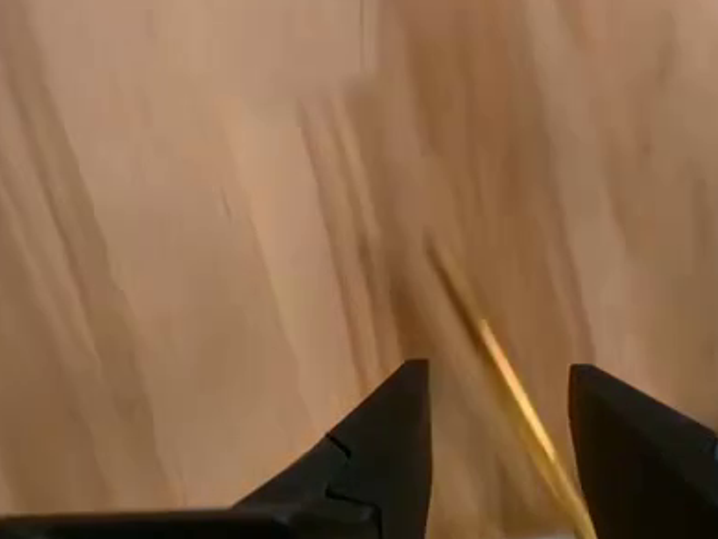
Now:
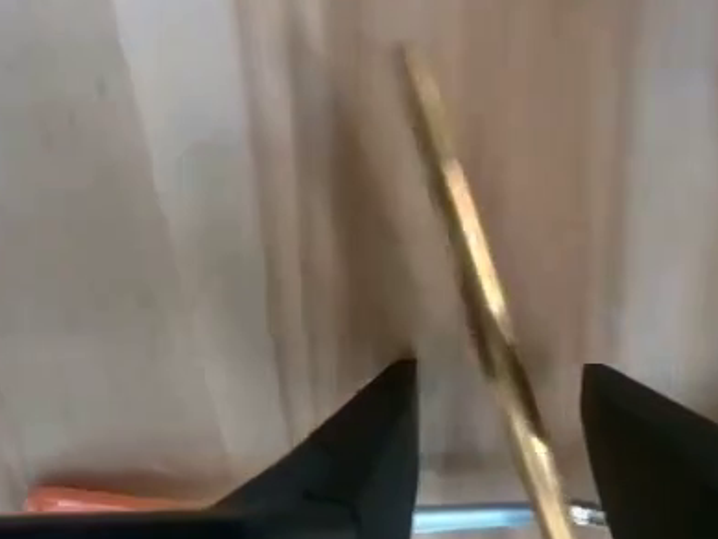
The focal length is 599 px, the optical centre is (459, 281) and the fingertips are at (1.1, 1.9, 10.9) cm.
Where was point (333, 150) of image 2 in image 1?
[394, 303]
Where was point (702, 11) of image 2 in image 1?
[596, 183]
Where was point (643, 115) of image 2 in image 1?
[578, 250]
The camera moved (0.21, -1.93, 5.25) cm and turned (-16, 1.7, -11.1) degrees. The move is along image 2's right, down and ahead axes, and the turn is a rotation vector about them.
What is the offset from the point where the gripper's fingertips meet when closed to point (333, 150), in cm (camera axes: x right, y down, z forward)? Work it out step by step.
Match in image 1: (394, 303)
Lens distortion: small
Corrected for the turn = (394, 303) rotated by (16, -1.7, 11.1) degrees = (387, 118)
Shift in x = 387 - 333 = 54 px
Pixels from centre = 387 - 459 = -72 px
Depth = (focal length * move right - pixels from centre * move ahead) / shift = (599 * 0.21 - (-72) * 5.25) / 54 = (125.79 - (-378)) / 54 = 503.79 / 54 = 9.3 cm
Right of the camera = (x - centre x) * depth / focal length = (333 - 459) * 9.3 / 599 = -2.0 cm
Down from the camera = (y - centre y) * depth / focal length = (150 - 281) * 9.3 / 599 = -2.0 cm
From the fingertips = (right, down, depth) - fingertips = (-2.0, -2.0, 9.3) - (1.1, 1.9, 10.9) = (-3.1, -3.9, -1.6) cm
Between the fingers? no
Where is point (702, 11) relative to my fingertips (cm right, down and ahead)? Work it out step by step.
Match in image 1: (596, 183)
Lens distortion: small
Corrected for the turn = (596, 183) rotated by (16, -1.7, 11.1) degrees = (623, 31)
Shift in x = 623 - 702 = -79 px
Pixels from centre = 623 - 459 = 164 px
Depth = (focal length * move right - pixels from centre * move ahead) / shift = (599 * 0.21 - 164 * 5.25) / (-79) = (125.79 - 861) / (-79) = -735.21 / (-79) = 9.3 cm
Right of the camera = (x - centre x) * depth / focal length = (702 - 459) * 9.3 / 599 = 3.8 cm
Down from the camera = (y - centre y) * depth / focal length = (11 - 281) * 9.3 / 599 = -4.2 cm
From the fingertips = (right, down, depth) - fingertips = (3.8, -4.2, 9.3) - (1.1, 1.9, 10.9) = (2.7, -6.1, -1.6) cm
Between the fingers? no
